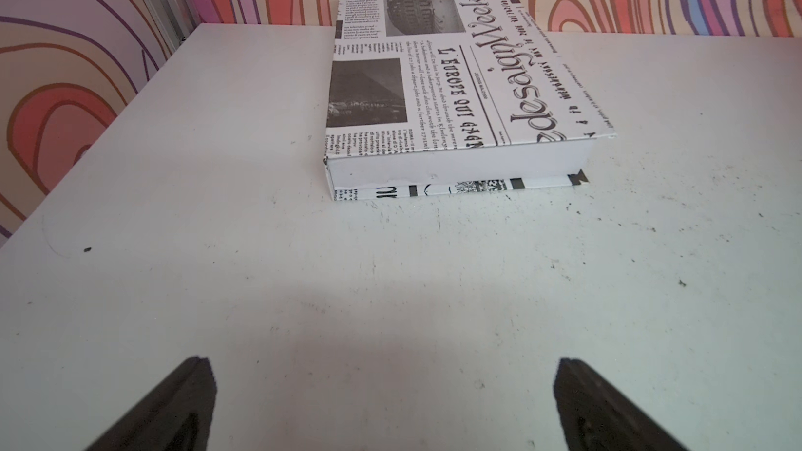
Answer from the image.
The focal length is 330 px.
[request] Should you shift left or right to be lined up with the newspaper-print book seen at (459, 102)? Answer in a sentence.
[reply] With the gripper as reference, the newspaper-print book seen at (459, 102) sits to the right.
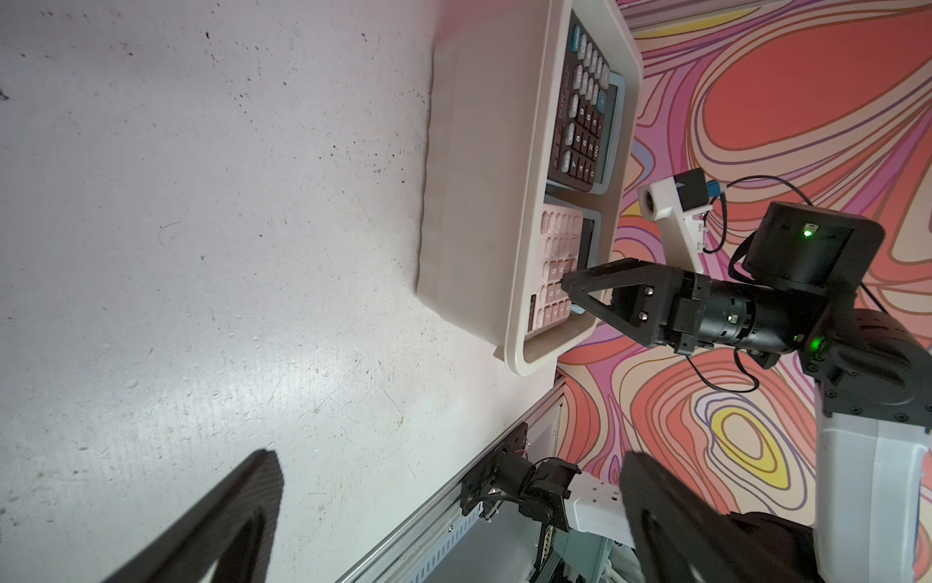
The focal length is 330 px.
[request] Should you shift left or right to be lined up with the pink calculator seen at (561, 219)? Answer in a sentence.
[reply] With the gripper as reference, the pink calculator sits to the right.
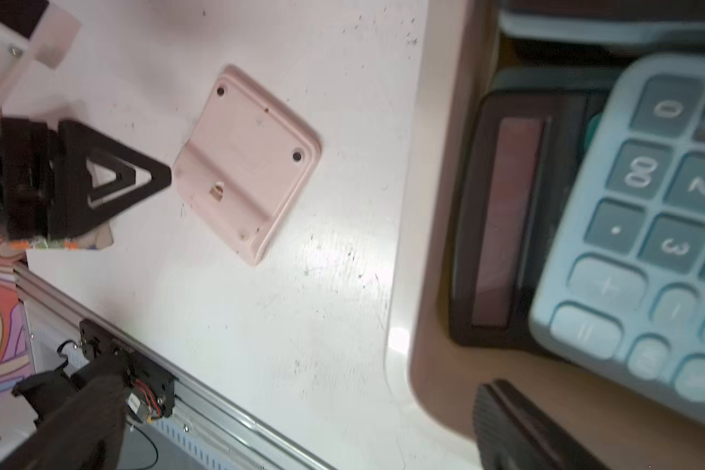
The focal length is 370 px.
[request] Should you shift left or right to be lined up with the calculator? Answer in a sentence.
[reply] With the gripper as reference, the calculator sits to the right.
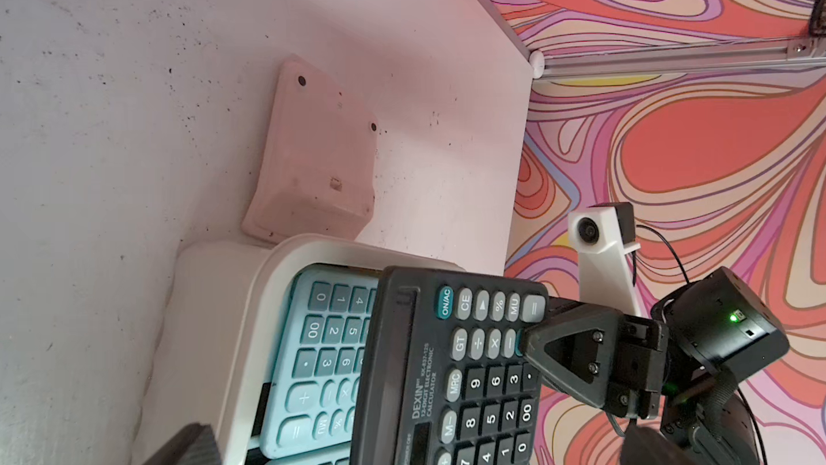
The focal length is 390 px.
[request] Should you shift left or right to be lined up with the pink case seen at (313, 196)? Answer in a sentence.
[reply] With the gripper as reference, the pink case sits to the left.
